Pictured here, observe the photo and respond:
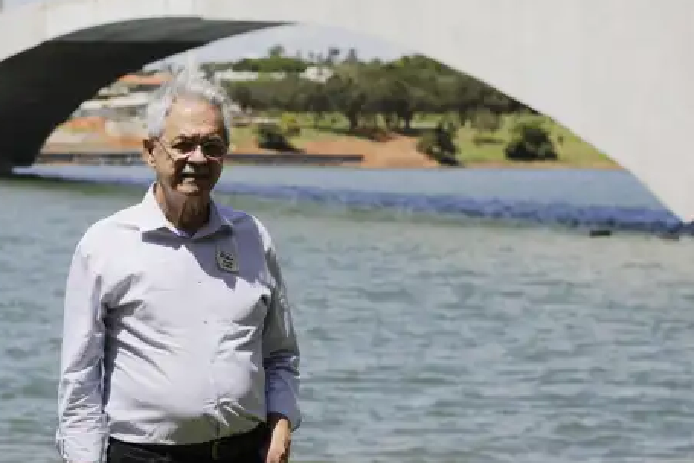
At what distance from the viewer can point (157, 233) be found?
4958mm

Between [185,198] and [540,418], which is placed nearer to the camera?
[185,198]

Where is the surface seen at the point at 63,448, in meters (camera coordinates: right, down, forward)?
(-0.67, 0.52, 4.94)

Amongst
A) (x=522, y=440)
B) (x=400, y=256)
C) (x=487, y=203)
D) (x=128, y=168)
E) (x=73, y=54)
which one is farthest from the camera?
(x=128, y=168)

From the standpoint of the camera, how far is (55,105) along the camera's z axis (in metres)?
63.0

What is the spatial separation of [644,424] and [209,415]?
925cm

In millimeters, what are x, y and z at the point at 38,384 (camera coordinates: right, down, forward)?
(-2294, 1143, 15494)

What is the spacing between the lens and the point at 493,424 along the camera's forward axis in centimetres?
1378

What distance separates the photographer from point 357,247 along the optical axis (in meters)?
30.8

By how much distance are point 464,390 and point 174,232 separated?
10.8 meters

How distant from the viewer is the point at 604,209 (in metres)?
45.5

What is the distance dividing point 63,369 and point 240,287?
1.53 feet

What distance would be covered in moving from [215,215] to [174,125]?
24 cm

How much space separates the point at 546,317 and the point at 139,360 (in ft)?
52.7

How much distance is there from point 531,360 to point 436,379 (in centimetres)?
166

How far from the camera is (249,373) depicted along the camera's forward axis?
5.02m

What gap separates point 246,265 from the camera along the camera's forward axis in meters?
5.05

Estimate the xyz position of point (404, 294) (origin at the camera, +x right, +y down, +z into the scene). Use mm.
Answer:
(653, 714, 23615)

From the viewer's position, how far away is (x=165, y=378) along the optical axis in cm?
494

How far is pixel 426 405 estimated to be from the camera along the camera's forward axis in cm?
1470

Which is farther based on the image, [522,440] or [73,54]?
[73,54]

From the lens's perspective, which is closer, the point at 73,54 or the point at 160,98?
the point at 160,98

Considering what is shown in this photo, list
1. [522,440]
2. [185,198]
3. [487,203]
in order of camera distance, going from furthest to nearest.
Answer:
1. [487,203]
2. [522,440]
3. [185,198]
